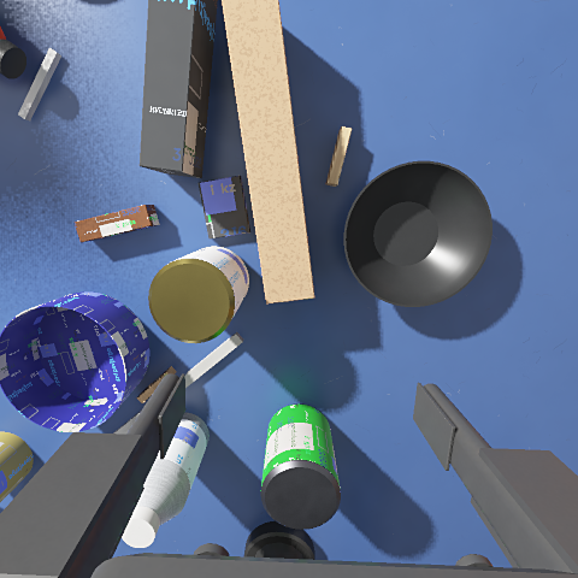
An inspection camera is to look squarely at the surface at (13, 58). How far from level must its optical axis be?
Approx. 0°.
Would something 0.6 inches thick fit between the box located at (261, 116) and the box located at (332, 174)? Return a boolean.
True
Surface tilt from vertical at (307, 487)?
Approx. 90°.
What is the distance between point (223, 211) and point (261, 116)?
Approx. 4.2 inches.
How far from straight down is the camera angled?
Approx. 12°.
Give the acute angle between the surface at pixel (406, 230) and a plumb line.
Approx. 90°.
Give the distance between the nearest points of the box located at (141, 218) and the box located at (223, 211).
Approx. 2.1 inches.
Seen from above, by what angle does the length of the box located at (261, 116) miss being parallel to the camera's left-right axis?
Approx. 83°.
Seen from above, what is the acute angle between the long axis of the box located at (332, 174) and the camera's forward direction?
Approx. 10°.
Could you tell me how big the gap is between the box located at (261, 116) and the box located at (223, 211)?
Approx. 0.5 inches.
